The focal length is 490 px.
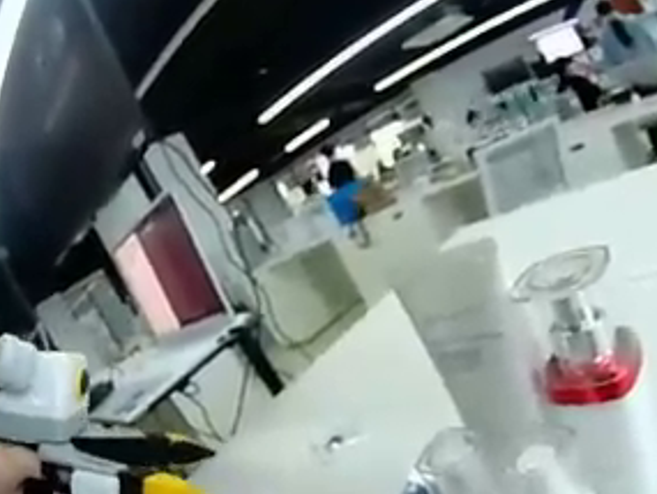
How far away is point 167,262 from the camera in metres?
0.839

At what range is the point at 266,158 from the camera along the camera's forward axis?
220.37 inches

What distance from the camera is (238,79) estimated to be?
186.28 inches

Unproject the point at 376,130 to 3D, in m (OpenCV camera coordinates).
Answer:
(0.556, -1.374, 5.574)

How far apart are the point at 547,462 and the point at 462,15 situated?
19.780 feet

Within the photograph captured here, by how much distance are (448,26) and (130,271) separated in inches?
212.73

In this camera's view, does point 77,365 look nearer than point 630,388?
No

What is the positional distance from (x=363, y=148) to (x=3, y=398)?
5479 mm

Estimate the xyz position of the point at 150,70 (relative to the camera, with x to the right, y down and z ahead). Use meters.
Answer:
(-1.455, -1.553, 3.754)

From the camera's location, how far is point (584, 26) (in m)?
4.422

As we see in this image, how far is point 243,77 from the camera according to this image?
4.718 metres

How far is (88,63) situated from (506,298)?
0.683m

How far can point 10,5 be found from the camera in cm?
174.6

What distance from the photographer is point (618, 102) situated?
2677 millimetres

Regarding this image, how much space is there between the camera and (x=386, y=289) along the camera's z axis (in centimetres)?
311.5

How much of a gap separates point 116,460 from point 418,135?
18.282ft

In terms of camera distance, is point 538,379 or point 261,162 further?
point 261,162

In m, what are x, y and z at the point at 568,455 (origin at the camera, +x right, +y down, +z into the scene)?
(0.083, 0.067, 0.141)

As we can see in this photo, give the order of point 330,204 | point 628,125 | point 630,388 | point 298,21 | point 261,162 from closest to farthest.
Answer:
1. point 630,388
2. point 628,125
3. point 330,204
4. point 298,21
5. point 261,162

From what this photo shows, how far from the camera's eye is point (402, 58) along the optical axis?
18.015 ft

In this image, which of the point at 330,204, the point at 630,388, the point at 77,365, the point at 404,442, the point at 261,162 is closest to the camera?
the point at 630,388

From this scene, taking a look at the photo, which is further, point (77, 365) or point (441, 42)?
point (441, 42)

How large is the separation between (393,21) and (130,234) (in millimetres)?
4694
